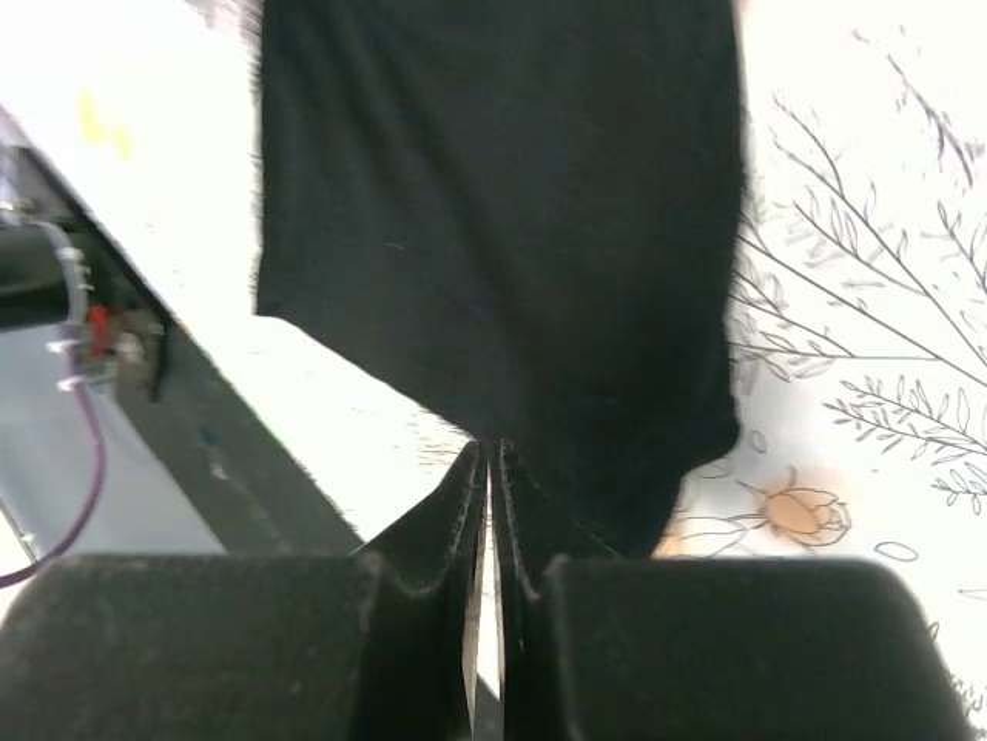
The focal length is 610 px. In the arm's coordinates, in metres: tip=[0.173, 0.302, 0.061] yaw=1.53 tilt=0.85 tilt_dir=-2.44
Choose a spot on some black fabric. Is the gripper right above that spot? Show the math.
Black fabric: at (505, 178)
Spot straight below the gripper: (584, 405)
Gap right in the picture ≈ -0.024 m
Gap up in the picture ≈ 0.066 m
Picture right, in the arm's axes = (cos(yaw), sin(yaw)) = (cos(1.53), sin(1.53)) = (0.041, 0.999)
Picture up, in the arm's axes = (-sin(yaw), cos(yaw)) = (-0.999, 0.041)
Move = gap right × picture right + gap up × picture up = -0.024 × (0.041, 0.999) + 0.066 × (-0.999, 0.041) = (-0.067, -0.021) m
Goal = tip + move = (0.173, 0.302) + (-0.067, -0.021) = (0.106, 0.281) m
Distance to move = √((-0.067)² + (-0.021)²) = 0.070 m
Lined up (within 0.02 m)? 0.070 ≥ 0.02, so no
